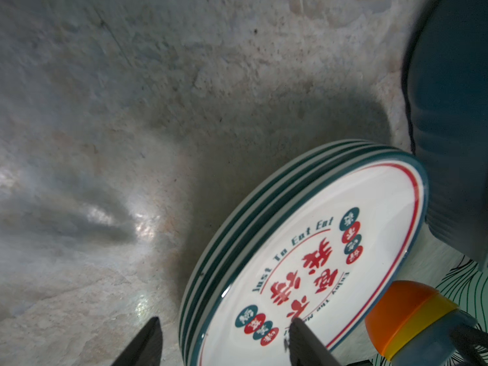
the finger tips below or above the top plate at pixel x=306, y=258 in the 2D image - Below.
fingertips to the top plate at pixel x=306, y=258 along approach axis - 5.8cm.
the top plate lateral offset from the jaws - Right by 5.8cm.
